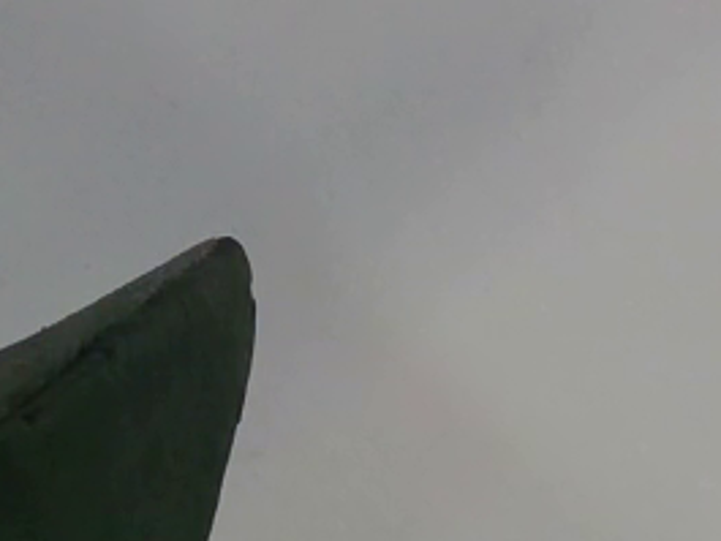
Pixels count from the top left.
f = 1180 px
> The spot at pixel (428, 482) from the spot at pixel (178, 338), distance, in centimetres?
16.2 cm
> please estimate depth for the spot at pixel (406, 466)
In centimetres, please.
28.4 cm
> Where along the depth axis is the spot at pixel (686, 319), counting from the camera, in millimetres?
260 mm
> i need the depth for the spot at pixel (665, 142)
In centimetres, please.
25.4 cm
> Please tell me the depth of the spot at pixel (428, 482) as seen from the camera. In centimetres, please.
28.4 cm
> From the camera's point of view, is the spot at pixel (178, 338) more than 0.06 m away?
yep
